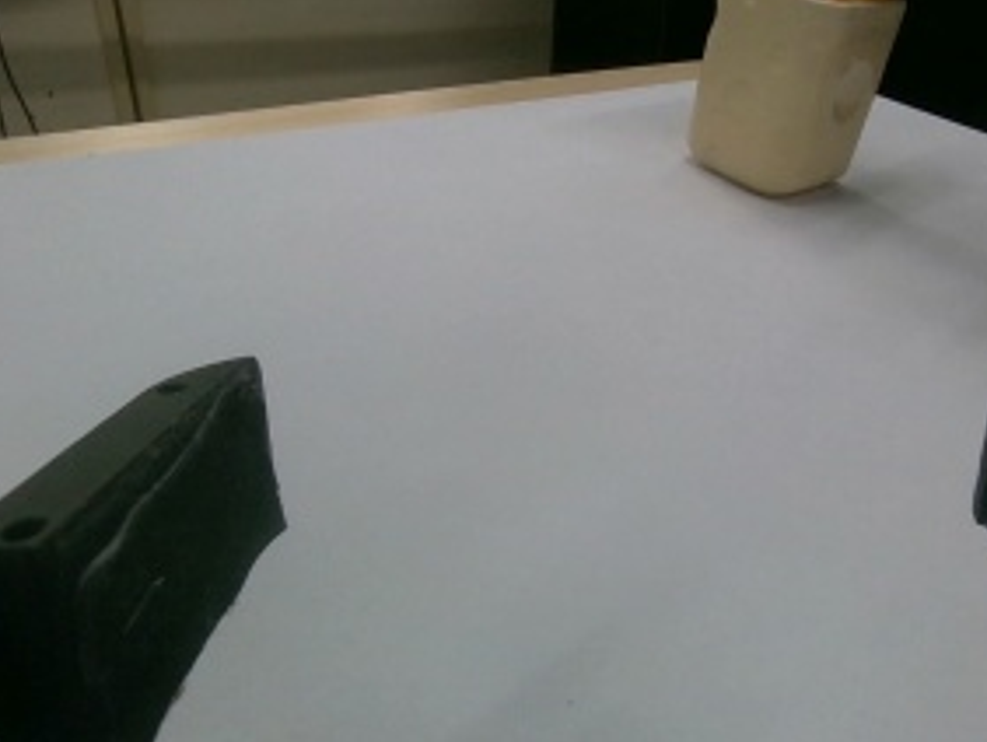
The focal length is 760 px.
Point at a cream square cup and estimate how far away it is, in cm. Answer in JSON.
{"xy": [799, 47], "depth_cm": 39.0}
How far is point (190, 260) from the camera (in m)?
0.310
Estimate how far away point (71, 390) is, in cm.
24.0
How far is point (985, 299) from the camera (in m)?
0.368
